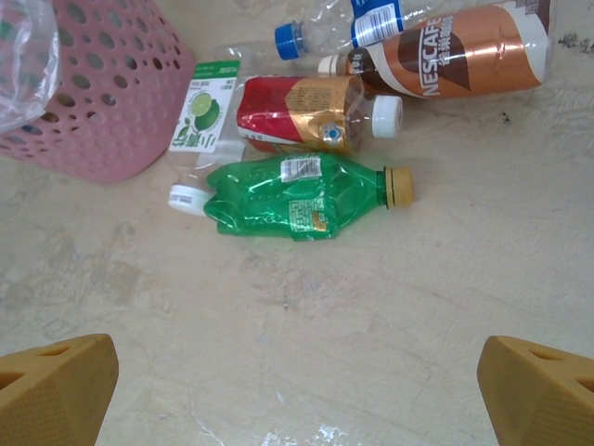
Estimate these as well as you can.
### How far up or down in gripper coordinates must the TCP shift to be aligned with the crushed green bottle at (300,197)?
down: 0.038 m

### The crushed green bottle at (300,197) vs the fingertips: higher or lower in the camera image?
higher

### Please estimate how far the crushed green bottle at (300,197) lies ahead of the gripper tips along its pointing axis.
approximately 0.190 m

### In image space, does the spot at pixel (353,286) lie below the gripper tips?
no

